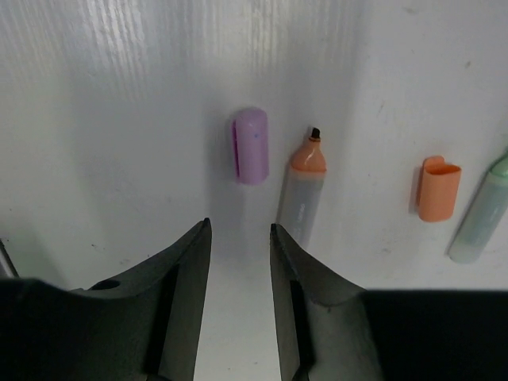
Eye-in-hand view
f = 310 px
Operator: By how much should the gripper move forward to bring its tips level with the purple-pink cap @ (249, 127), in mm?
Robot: 51 mm
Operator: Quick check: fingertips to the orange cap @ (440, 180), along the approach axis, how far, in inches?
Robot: 2.2 in
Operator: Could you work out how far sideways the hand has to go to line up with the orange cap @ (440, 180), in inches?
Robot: 5.1 in to the right
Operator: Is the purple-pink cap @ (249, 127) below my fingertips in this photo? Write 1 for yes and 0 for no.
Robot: 0
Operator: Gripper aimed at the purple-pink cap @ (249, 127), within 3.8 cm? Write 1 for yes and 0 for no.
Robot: 1
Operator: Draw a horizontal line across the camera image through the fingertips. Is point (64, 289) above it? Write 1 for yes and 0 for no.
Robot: 0
